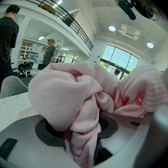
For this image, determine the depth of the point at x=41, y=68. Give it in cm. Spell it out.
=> One hundred eighty-nine centimetres
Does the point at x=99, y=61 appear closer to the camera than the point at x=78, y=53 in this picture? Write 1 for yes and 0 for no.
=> 1
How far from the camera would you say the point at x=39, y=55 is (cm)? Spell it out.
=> One hundred forty-four centimetres
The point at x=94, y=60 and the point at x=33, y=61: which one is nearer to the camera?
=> The point at x=33, y=61
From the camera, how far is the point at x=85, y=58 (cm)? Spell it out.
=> Five hundred fifteen centimetres
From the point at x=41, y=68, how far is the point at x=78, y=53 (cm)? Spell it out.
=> Four hundred ninety-three centimetres
